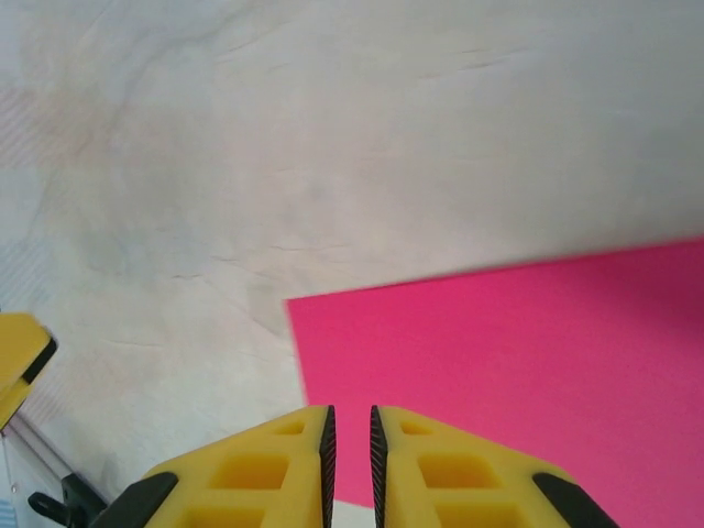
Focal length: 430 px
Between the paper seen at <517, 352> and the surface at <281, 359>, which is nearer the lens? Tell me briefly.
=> The paper seen at <517, 352>, it seems.
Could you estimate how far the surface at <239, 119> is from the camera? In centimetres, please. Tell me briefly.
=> It's 19.7 centimeters away.
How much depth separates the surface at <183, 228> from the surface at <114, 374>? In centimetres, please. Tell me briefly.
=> The surface at <114, 374> is farther by 8.5 centimeters.
